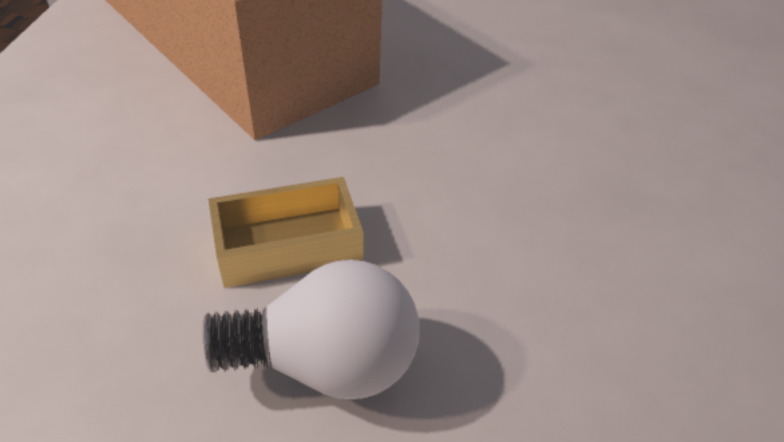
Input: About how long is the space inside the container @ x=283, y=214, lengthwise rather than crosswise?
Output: approximately 6.4 cm
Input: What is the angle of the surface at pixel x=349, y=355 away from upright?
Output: approximately 34 degrees
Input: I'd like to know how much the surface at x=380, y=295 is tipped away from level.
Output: approximately 25 degrees
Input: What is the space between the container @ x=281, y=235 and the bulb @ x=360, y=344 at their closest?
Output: approximately 3.1 cm
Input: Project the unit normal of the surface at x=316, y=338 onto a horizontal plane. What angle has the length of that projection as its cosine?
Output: approximately 41 degrees
